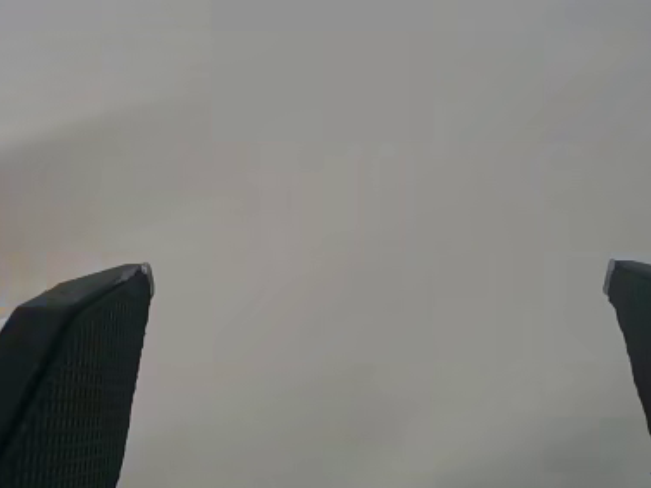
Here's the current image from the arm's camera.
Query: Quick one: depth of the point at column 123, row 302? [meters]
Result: ~0.09 m
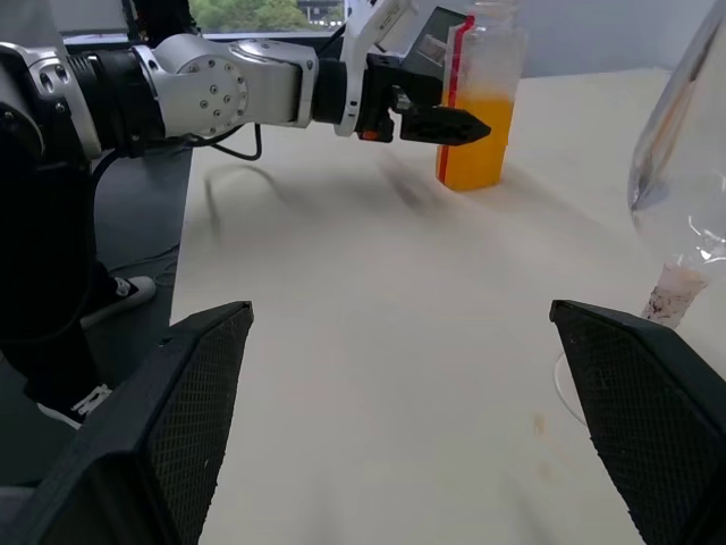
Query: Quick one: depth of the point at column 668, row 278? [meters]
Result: ~0.19 m
